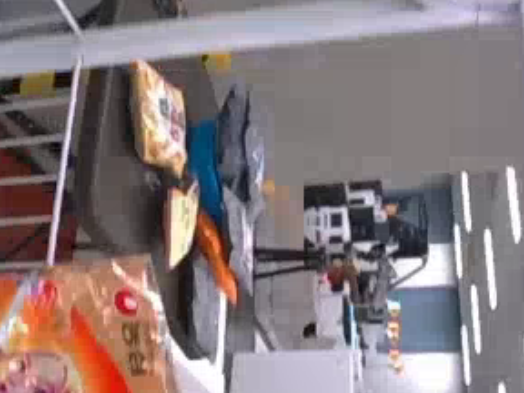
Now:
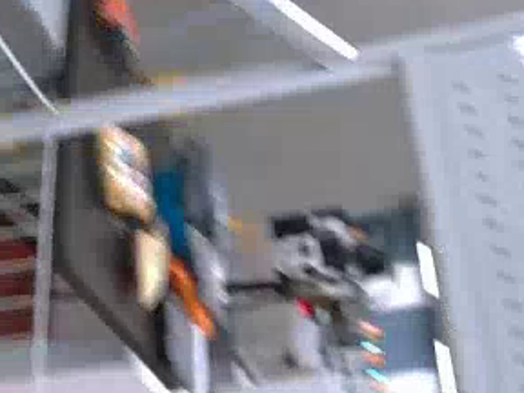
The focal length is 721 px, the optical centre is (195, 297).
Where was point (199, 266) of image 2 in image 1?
[228, 227]
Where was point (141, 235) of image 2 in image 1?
[172, 192]
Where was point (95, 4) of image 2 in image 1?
out of view
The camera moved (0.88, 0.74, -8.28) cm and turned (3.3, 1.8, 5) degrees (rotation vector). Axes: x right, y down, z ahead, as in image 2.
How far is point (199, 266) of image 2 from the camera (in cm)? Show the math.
Match in image 1: (228, 227)
Lens distortion: small
Without the rotation = (228, 227) rotated by (-3.3, -1.8, -5) degrees = (201, 267)
Parallax in x = 201 − 199 = 2 px, too small to triangulate
Depth by eye ≈ 171.9 cm
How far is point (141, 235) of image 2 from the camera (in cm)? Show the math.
Match in image 1: (172, 192)
Lens distortion: small
Without the rotation = (172, 192) rotated by (-3.3, -1.8, -5) degrees = (142, 237)
Parallax in y = 237 − 235 = 2 px, too small to triangulate
Depth by eye ≈ 144.2 cm
